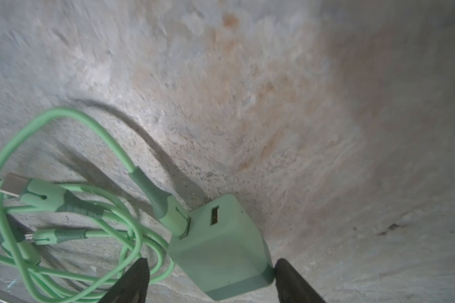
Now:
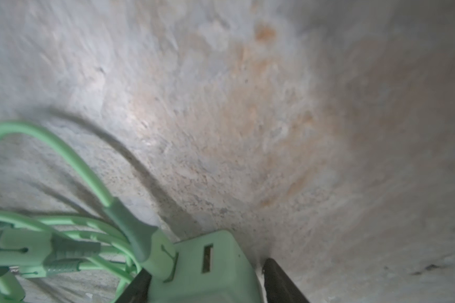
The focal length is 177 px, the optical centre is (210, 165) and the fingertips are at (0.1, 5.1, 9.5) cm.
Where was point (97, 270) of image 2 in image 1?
[101, 239]
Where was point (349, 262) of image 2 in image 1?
[322, 223]
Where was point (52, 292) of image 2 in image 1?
[58, 266]
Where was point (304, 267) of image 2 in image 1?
[283, 230]
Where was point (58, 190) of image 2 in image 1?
[71, 159]
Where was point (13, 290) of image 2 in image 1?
[30, 255]
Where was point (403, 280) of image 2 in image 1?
[372, 241]
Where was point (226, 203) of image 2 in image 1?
[211, 166]
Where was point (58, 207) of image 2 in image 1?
[70, 176]
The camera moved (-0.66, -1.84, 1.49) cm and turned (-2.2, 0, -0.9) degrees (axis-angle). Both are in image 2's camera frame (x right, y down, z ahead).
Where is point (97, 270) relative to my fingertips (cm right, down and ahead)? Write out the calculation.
In image 1: (101, 239)
Lens distortion: small
Corrected for the turn = (101, 239) rotated by (2.2, 0, 0.9) degrees = (102, 229)
Disparity in y = 229 - 270 = -41 px
Pixels from centre = 229 - 165 = 64 px
Depth = (focal length * move down - pixels from centre * move ahead) / disparity = (177 * (-1.84) - 64 * 1.49) / (-41) = (-325.68 - 95.36) / (-41) = -421.04 / (-41) = 10.3 cm
Right of the camera ~ -6.6 cm
Down from the camera ~ 5.7 cm
From the fingertips = (right, down, depth) - fingertips = (-6.6, 5.7, 10.3) - (0.1, 5.1, 9.5) = (-6.7, 0.6, 0.8) cm
Is that point where the fingertips would close? no
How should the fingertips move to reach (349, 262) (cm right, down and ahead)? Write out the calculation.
In image 1: (322, 223)
Lens distortion: small
Corrected for the turn = (322, 223) rotated by (2.2, 0, 0.9) degrees = (320, 217)
Disparity in y = 217 - 262 = -45 px
Pixels from centre = 217 - 165 = 52 px
Depth = (focal length * move down - pixels from centre * move ahead) / disparity = (177 * (-1.84) - 52 * 1.49) / (-45) = (-325.68 - 77.48) / (-45) = -403.16 / (-45) = 9.0 cm
Right of the camera ~ 7.1 cm
Down from the camera ~ 4.6 cm
From the fingertips = (right, down, depth) - fingertips = (7.1, 4.6, 9.0) - (0.1, 5.1, 9.5) = (7.0, -0.5, -0.5) cm
Is that point where the fingertips would close? no
